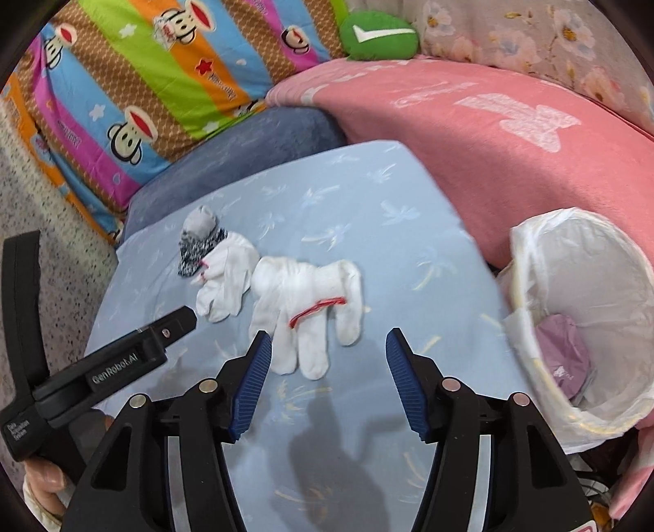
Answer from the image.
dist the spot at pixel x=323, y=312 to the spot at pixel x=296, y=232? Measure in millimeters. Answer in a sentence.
As the crow flies, the spot at pixel x=323, y=312 to the spot at pixel x=296, y=232 is 122mm.
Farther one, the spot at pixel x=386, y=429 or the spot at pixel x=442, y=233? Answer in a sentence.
Of the spot at pixel x=386, y=429 and the spot at pixel x=442, y=233, the camera is farther from the spot at pixel x=442, y=233.
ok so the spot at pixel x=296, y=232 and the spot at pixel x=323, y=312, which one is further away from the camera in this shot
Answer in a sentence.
In this photo, of the spot at pixel x=296, y=232 and the spot at pixel x=323, y=312, the more distant one is the spot at pixel x=296, y=232.
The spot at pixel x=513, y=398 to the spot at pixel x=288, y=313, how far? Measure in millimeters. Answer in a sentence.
The distance separating the spot at pixel x=513, y=398 and the spot at pixel x=288, y=313 is roughly 185mm.
